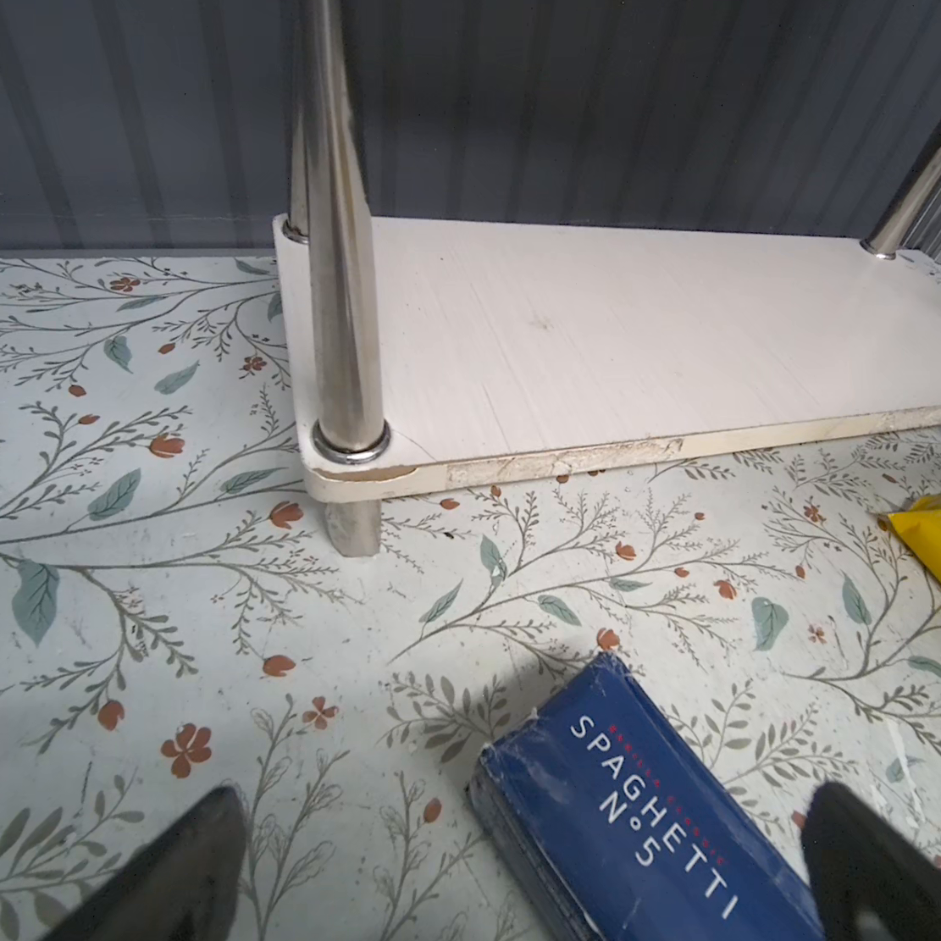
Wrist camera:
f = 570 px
Operator: Could you tell me how far to the left or right the spaghetti box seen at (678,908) is from the fingers in inches? No need to be exact.
Robot: Right: 2 inches.
Operator: i need the depth for the spaghetti box
Give it in inches. No need to be exact.
Robot: 7 inches.
Operator: Vertically, in the tool's frame, how far is it from the tool tip's line to the spaghetti box in inches? No need to be exact.
Robot: Down: 4 inches.
